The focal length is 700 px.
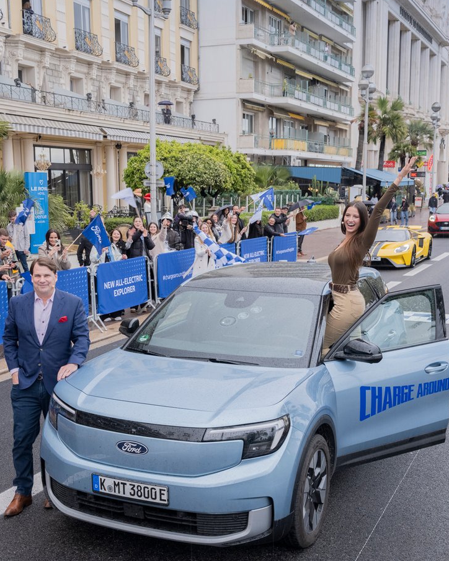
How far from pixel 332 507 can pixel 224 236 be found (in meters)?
13.0

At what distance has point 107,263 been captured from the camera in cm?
1203

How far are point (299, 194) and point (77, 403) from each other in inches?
1479

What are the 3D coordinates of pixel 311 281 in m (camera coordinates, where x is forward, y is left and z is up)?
(5.56, -0.70, -0.01)

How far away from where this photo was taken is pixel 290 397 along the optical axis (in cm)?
415

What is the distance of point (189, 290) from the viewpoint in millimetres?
5660

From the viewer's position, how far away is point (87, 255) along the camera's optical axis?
1306 cm

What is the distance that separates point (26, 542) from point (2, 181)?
15.8m

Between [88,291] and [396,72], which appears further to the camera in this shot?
[396,72]

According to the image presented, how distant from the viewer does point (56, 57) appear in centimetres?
3171

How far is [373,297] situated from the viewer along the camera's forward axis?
6.04 metres

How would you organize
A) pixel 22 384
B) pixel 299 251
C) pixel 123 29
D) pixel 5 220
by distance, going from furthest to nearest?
pixel 123 29
pixel 299 251
pixel 5 220
pixel 22 384

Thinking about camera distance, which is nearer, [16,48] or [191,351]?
[191,351]

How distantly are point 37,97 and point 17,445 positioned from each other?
26.6 metres

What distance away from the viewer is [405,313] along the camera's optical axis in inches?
227

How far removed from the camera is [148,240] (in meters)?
13.8

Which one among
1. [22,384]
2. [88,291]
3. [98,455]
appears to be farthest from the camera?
[88,291]

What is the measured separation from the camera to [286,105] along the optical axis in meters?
48.7

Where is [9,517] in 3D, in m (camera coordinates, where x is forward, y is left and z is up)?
(4.82, 1.51, -1.67)

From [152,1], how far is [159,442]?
13.2 m

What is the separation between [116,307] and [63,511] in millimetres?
8273

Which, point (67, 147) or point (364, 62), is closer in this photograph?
point (67, 147)

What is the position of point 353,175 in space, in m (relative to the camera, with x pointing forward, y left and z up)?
(52.21, -9.59, 7.79)
